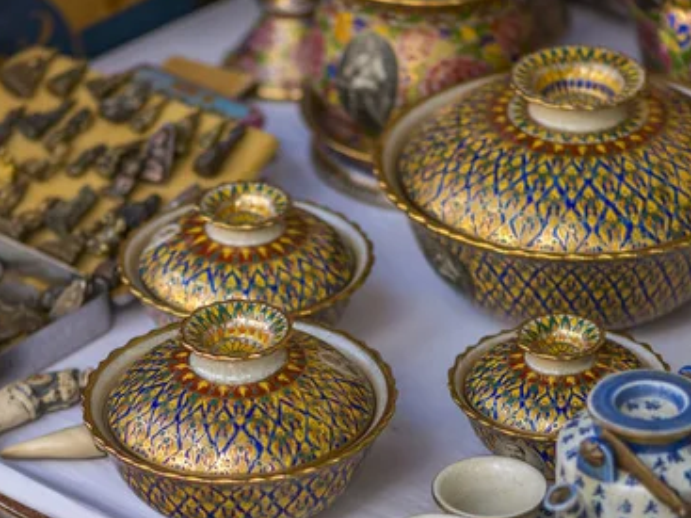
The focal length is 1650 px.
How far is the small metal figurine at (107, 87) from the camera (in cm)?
182.5
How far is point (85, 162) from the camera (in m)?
1.74
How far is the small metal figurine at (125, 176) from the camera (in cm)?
170.6
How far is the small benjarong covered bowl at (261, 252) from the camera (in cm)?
143.7
